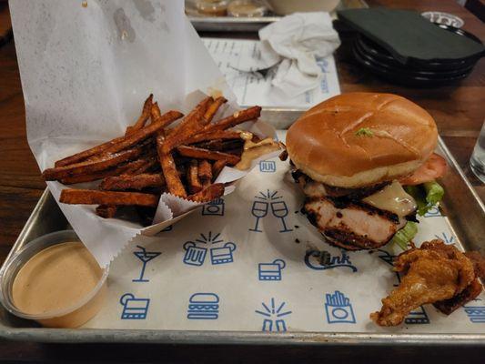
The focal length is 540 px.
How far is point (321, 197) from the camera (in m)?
0.408
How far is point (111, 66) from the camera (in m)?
0.432
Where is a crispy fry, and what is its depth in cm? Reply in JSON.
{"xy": [107, 197], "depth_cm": 37.1}
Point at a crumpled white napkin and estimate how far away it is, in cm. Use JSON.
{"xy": [294, 51], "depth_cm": 65.1}
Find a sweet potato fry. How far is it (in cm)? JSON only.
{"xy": [91, 165], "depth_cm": 38.4}
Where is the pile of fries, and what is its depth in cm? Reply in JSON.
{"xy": [157, 160], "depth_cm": 41.6}
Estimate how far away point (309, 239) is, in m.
0.420
